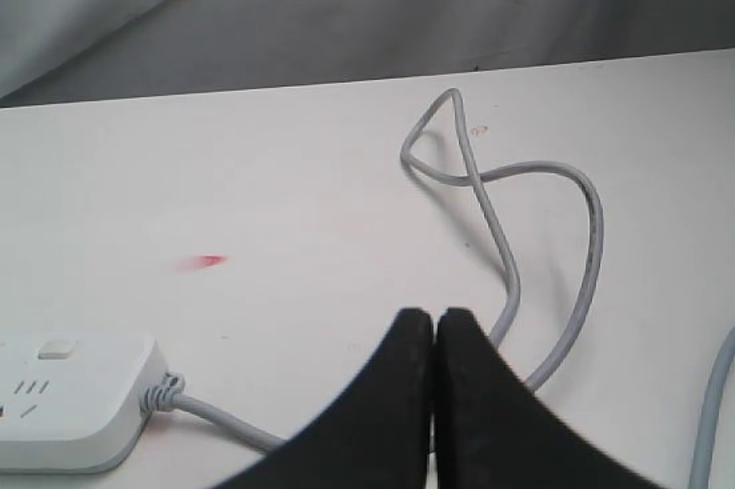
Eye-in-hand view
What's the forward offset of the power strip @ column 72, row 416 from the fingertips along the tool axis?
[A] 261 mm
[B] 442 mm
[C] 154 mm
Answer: [C]
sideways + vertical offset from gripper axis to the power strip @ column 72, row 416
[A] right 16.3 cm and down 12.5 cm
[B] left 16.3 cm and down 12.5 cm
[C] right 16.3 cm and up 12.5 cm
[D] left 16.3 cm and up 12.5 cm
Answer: [B]
